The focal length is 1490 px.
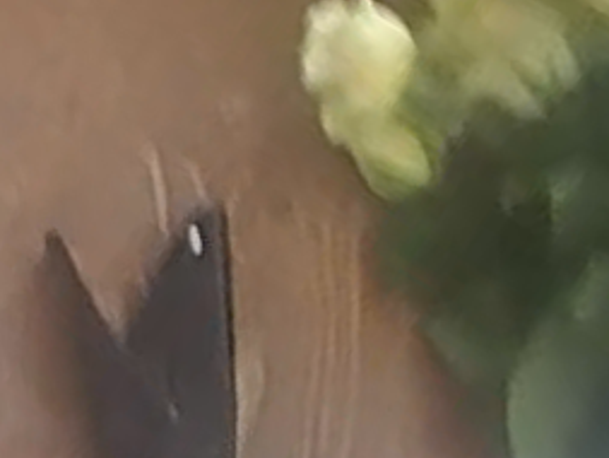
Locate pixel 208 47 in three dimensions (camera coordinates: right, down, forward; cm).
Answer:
(-4.3, -8.1, 65.7)

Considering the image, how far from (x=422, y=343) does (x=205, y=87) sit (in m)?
0.146

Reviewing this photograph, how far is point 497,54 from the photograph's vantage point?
0.588m

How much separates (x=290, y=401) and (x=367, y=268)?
6.3 centimetres

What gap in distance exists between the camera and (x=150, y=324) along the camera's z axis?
0.588m

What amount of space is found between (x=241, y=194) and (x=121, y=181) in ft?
0.168

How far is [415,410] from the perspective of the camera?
592 millimetres

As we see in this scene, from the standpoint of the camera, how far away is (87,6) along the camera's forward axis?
2.158ft

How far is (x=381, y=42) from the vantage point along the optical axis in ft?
1.963

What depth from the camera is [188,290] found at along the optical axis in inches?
23.40

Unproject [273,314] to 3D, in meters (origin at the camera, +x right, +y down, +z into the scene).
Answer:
(-0.013, 0.035, 0.614)

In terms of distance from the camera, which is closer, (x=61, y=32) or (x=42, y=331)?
(x=42, y=331)

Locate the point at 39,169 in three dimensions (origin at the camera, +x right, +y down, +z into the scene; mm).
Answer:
(-112, -25, 623)

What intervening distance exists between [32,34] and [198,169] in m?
0.098

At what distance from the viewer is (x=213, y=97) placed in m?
0.645

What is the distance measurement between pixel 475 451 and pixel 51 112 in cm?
22.6

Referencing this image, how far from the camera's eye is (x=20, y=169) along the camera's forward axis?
621 mm

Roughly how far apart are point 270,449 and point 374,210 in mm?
109

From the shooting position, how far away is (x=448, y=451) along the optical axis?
0.581 metres
